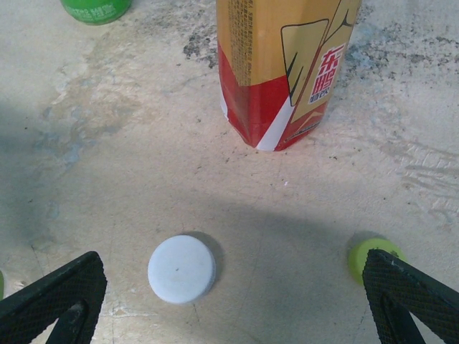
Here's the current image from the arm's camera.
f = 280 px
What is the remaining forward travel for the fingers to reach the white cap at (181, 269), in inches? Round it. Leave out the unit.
2

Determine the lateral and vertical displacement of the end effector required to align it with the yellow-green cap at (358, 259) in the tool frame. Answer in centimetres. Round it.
7 to the right / 5 down

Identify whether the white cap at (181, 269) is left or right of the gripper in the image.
left

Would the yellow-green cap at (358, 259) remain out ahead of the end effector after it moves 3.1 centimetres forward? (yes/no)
Yes.

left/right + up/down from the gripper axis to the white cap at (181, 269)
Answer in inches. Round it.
1 to the left / 2 down

